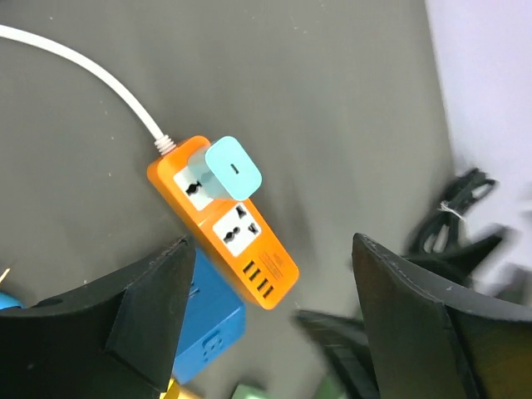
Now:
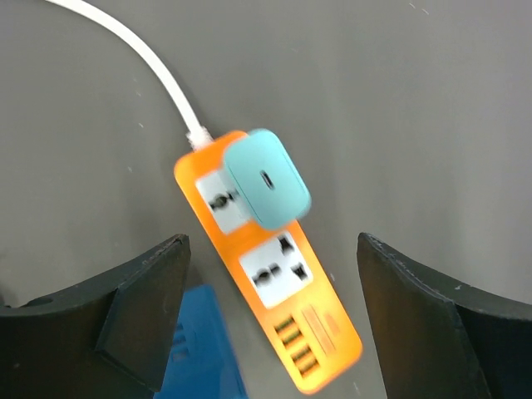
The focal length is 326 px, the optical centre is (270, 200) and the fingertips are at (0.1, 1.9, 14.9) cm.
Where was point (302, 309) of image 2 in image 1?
[258, 254]
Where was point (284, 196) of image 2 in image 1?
[246, 178]
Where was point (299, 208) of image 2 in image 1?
[257, 185]
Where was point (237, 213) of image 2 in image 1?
[205, 194]
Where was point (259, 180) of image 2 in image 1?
[230, 171]
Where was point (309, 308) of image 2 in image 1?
[263, 253]
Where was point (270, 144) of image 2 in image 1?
[233, 145]
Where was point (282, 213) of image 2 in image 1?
[246, 191]
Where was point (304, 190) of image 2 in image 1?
[258, 172]
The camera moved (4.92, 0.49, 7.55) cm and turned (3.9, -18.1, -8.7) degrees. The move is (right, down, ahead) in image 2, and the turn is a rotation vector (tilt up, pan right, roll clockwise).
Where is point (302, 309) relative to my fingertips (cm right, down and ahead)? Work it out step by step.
In image 1: (258, 254)
Lens distortion: small
Without the rotation = (258, 254) rotated by (-3.9, 18.1, 8.7) degrees = (353, 285)
Shift in x = 353 - 302 = 51 px
Pixels from centre = 353 - 270 = 83 px
Depth = (focal length * move right - pixels from centre * move ahead) / shift = (326 * 4.92 - 83 * 7.55) / 51 = (1603.92 - 626.65) / 51 = 977.27 / 51 = 19.2 cm
Right of the camera = (x - centre x) * depth / focal length = (302 - 270) * 19.2 / 326 = 1.9 cm
Down from the camera = (y - centre y) * depth / focal length = (309 - 200) * 19.2 / 326 = 6.4 cm
From the fingertips = (right, down, depth) - fingertips = (1.9, 6.4, 19.2) - (0.1, 1.9, 14.9) = (1.8, 4.5, 4.3) cm
Would closing now pinch that exact spot? no
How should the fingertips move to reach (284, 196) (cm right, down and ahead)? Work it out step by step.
In image 1: (246, 178)
Lens distortion: small
Without the rotation = (246, 178) rotated by (-3.9, 18.1, 8.7) degrees = (352, 205)
Shift in x = 352 - 284 = 68 px
Pixels from centre = 352 - 270 = 82 px
Depth = (focal length * move right - pixels from centre * move ahead) / shift = (326 * 4.92 - 82 * 7.55) / 68 = (1603.92 - 619.1) / 68 = 984.82 / 68 = 14.5 cm
Right of the camera = (x - centre x) * depth / focal length = (284 - 270) * 14.5 / 326 = 0.6 cm
Down from the camera = (y - centre y) * depth / focal length = (196 - 200) * 14.5 / 326 = -0.2 cm
From the fingertips = (right, down, depth) - fingertips = (0.6, -0.2, 14.5) - (0.1, 1.9, 14.9) = (0.5, -2.1, -0.4) cm
Would closing now pinch that exact spot? maybe
